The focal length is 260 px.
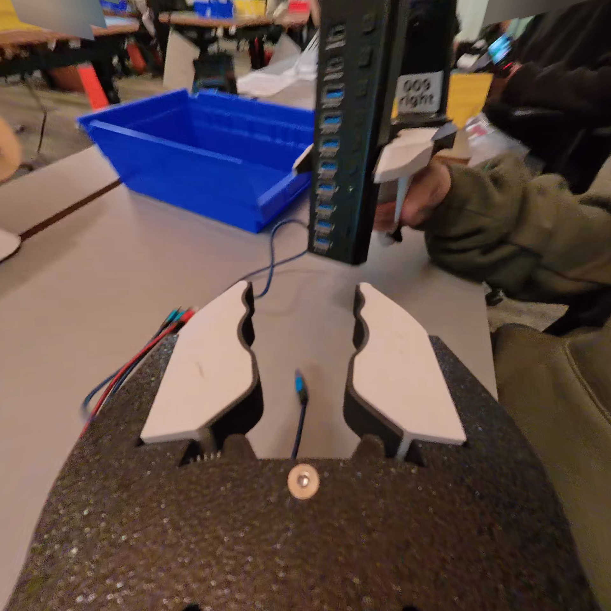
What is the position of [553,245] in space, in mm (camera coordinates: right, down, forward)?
(254, -61, 263)

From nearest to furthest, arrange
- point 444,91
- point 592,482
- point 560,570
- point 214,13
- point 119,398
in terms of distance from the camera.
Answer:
point 560,570 → point 119,398 → point 592,482 → point 444,91 → point 214,13

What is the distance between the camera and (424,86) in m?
0.227

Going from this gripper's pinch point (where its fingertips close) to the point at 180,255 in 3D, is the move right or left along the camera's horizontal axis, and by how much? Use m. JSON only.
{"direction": "left", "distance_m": 0.162}

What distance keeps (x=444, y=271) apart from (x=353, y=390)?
30.8 centimetres

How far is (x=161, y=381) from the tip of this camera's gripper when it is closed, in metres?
0.087

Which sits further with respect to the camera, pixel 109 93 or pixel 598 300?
pixel 109 93

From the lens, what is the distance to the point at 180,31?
100.64 inches

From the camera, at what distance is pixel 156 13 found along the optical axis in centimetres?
253.1

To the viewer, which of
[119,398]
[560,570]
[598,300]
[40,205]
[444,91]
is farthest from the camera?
[40,205]

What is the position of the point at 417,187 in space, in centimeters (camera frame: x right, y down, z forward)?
(9.6, -10.1, 22.0)

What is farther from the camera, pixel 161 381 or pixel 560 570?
pixel 161 381

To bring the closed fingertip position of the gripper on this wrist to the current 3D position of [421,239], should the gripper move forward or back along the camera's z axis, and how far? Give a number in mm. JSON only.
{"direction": "forward", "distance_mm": 224}

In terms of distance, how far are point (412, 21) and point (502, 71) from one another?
0.855 meters

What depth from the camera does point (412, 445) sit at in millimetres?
61

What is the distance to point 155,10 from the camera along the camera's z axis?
251.6cm

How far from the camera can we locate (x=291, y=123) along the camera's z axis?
0.424m

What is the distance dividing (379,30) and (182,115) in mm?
485

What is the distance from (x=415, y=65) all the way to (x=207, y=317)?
0.275 m

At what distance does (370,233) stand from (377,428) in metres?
0.158

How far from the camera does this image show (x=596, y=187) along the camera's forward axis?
1.940 m

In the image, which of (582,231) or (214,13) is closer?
(582,231)

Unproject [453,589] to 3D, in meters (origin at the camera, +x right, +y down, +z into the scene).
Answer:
(0.022, 0.041, 0.037)

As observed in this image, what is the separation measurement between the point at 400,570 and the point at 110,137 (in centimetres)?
49.3

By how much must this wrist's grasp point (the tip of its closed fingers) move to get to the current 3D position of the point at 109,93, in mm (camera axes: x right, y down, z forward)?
(-1346, -1445, 1616)

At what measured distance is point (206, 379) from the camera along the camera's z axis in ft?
0.242

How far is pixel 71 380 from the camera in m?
0.225
